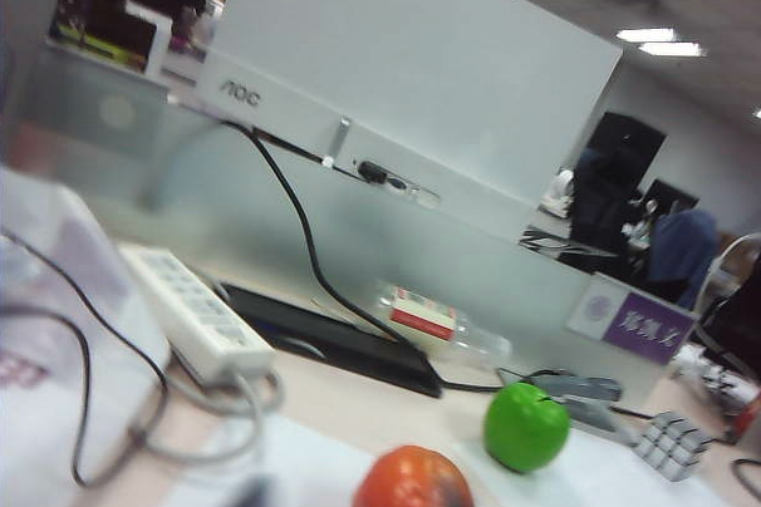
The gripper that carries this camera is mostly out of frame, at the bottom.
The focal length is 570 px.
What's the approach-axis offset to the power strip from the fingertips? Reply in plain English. 29.0 centimeters or so.
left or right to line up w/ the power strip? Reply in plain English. For the power strip, it's left.
